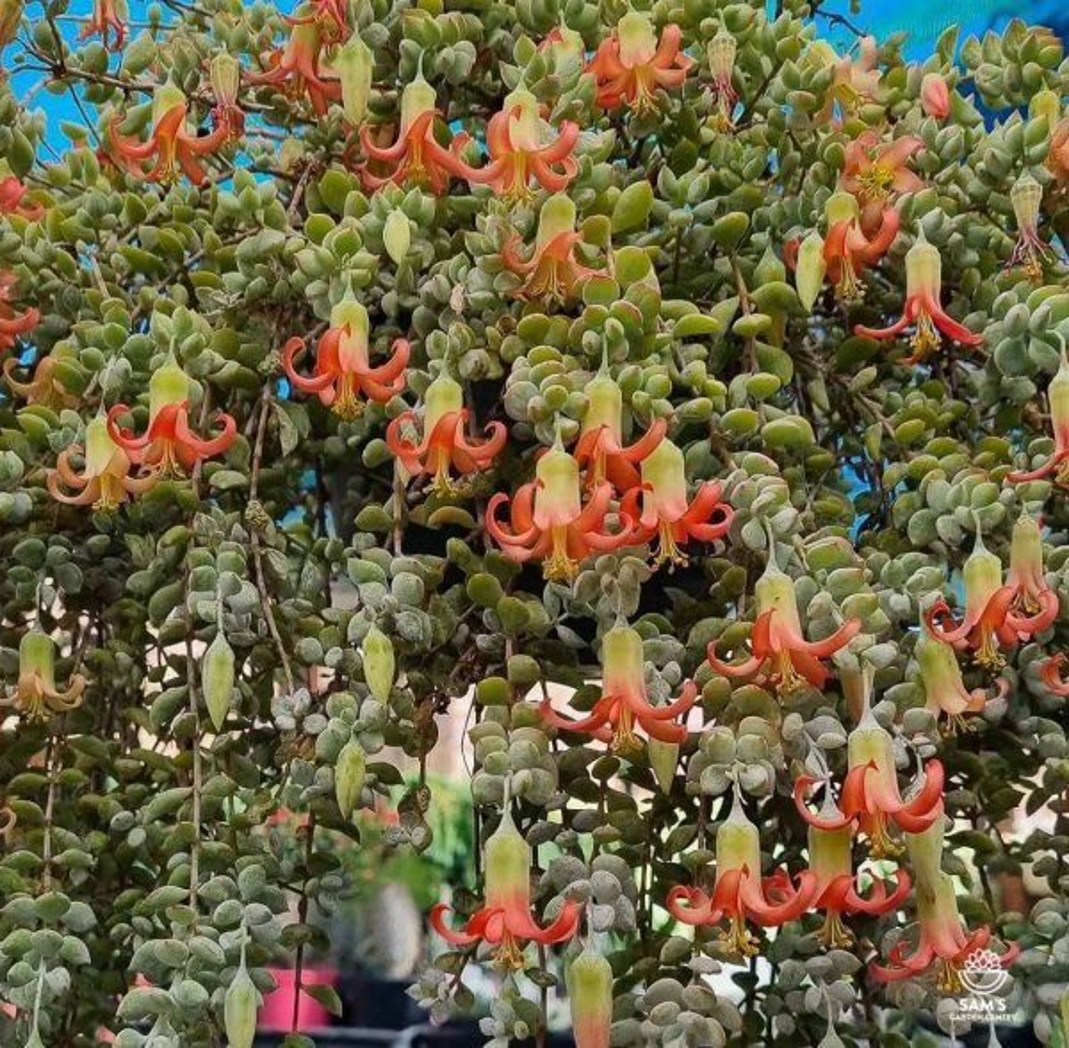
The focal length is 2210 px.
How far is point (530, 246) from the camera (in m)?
0.505
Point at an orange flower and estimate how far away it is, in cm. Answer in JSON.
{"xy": [626, 699], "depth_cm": 45.1}
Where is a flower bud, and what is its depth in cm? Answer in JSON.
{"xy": [218, 679], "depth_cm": 48.6}
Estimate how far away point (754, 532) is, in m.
0.466
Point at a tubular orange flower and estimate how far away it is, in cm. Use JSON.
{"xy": [506, 904], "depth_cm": 44.5}
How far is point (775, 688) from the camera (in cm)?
46.3
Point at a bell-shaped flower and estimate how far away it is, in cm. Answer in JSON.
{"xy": [877, 790], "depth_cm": 43.9}
